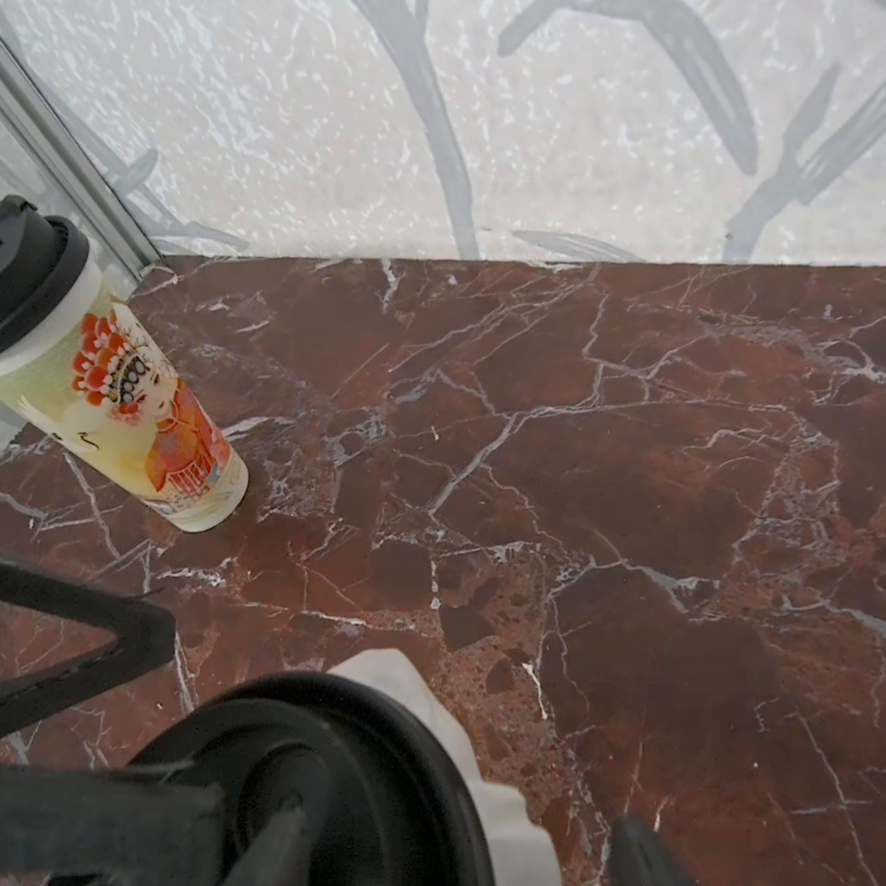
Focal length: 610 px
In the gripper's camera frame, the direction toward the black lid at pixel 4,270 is up.
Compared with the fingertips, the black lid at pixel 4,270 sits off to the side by 20 centimeters left.
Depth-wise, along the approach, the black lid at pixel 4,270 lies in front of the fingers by 21 centimeters.
